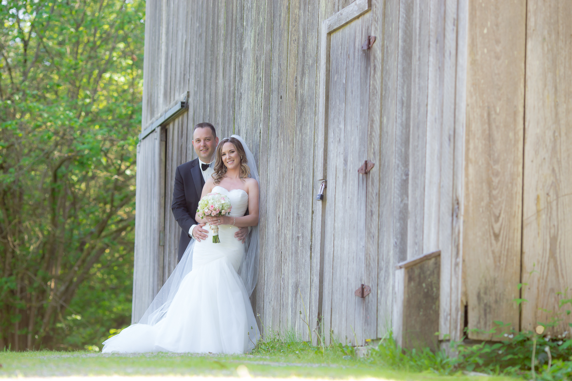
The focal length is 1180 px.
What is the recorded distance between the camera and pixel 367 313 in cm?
675

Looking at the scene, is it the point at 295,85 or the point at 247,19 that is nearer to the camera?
the point at 295,85

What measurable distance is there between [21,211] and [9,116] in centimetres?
246

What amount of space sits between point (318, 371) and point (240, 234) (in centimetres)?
451

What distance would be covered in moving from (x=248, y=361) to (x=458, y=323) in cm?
158

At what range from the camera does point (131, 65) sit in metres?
23.7

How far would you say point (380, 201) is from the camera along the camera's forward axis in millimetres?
6719

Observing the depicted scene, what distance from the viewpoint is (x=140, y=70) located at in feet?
81.5

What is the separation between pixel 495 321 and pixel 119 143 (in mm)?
16098

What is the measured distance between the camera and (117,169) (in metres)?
24.1

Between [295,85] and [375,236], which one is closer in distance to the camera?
[375,236]

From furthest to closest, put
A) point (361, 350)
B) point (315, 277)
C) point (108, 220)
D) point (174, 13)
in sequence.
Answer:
1. point (108, 220)
2. point (174, 13)
3. point (315, 277)
4. point (361, 350)

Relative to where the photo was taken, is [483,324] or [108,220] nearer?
[483,324]

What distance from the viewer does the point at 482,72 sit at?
5691 mm

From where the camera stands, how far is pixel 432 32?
238 inches

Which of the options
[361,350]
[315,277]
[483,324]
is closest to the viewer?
[483,324]

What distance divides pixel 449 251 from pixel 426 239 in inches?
11.9

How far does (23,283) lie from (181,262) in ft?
47.5

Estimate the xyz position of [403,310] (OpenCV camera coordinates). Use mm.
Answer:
(556, 569, 5570)

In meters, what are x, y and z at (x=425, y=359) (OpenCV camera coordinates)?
(0.65, 0.79, 5.45)

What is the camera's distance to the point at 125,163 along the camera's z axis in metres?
25.7

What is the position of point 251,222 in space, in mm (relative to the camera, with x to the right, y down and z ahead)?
(-285, 263, 9797)

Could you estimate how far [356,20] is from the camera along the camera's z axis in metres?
7.51
